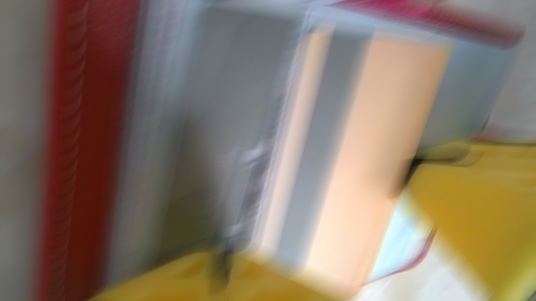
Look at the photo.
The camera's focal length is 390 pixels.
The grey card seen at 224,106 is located 1.7 in from the end effector's fingertips.
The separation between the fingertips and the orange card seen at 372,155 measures 2.0 in.
